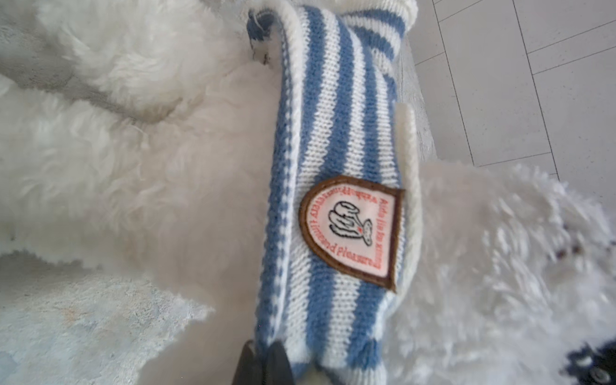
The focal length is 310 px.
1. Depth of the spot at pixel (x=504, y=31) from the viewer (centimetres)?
64.9
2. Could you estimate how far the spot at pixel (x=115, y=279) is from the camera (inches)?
7.2
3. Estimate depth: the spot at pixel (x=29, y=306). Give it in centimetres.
14.7
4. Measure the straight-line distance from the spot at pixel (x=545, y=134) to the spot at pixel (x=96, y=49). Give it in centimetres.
74.9
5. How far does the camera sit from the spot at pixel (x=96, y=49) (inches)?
5.0
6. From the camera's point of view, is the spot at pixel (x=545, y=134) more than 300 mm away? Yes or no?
Yes.
